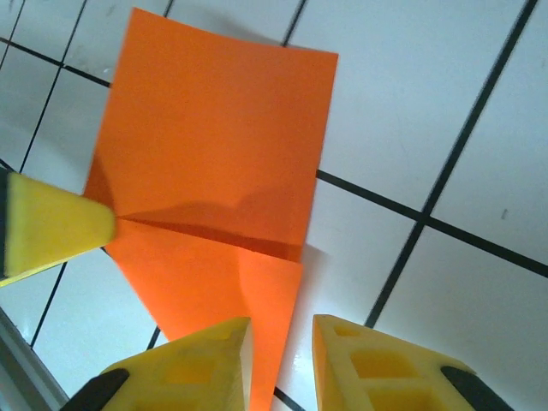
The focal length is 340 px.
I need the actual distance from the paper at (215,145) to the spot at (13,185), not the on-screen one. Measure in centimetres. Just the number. 9
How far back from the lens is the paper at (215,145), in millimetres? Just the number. 180
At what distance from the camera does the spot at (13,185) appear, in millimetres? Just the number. 111
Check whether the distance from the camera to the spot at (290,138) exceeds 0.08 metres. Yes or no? yes
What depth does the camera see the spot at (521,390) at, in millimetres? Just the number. 116
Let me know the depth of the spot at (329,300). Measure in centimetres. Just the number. 15
